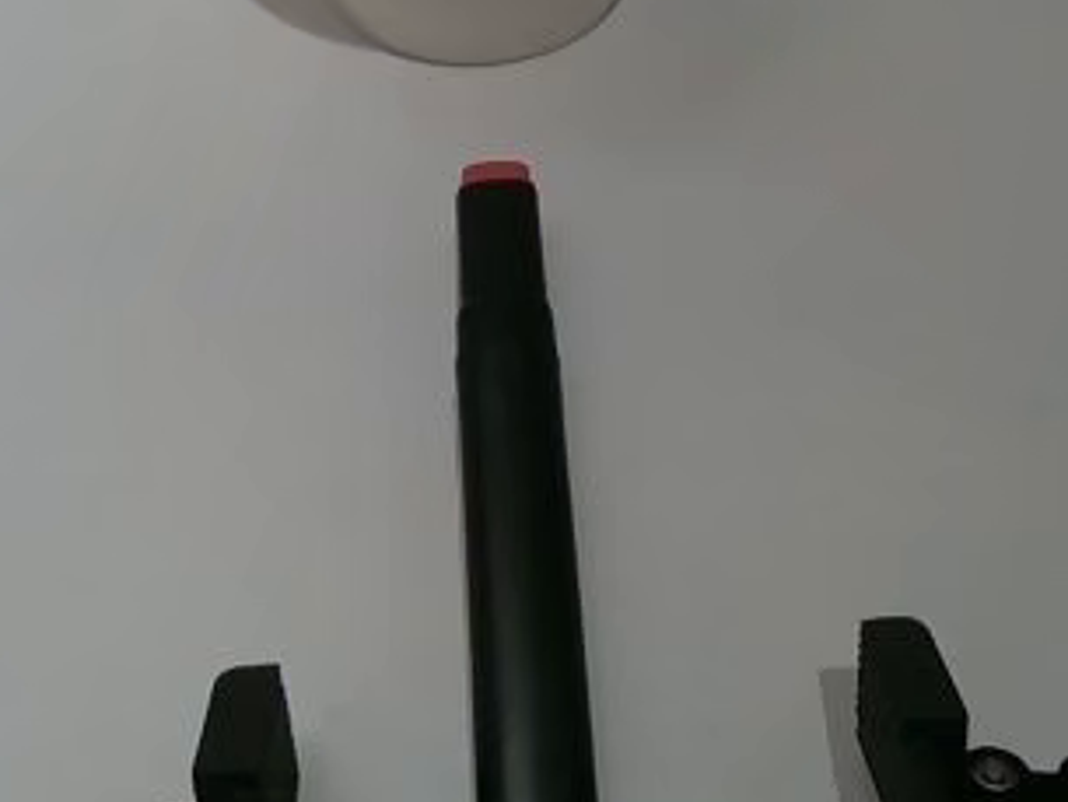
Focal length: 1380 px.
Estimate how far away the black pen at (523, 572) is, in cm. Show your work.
Physical span ≈ 1.5 cm
Endpoints: (467, 575), (576, 570)
Apparent span = √((576 - 467)² + (575 - 570)²) = 109 px
Depth = focal length · physical span / apparent span = 1380 · 1.5 / 109 = 19.0 cm
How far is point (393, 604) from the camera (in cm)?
19.9
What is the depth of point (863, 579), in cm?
20.2
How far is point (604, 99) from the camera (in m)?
0.26
